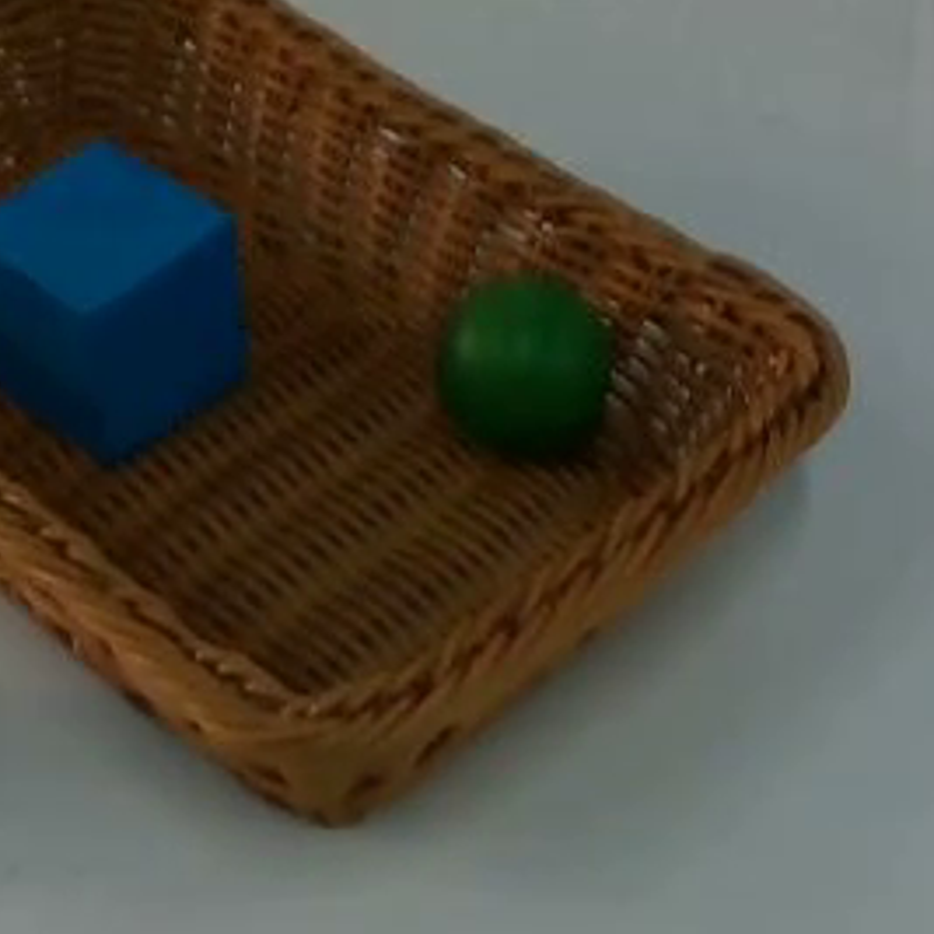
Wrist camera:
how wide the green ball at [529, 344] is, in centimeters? Around 4.0 cm across.
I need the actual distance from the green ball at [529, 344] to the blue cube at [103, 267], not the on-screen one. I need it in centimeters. 10.3 cm
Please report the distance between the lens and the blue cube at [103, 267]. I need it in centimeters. That's 50.9 cm.
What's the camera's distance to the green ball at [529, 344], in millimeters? Its depth is about 509 mm.
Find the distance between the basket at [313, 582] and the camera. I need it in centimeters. Its depth is about 50.9 cm.
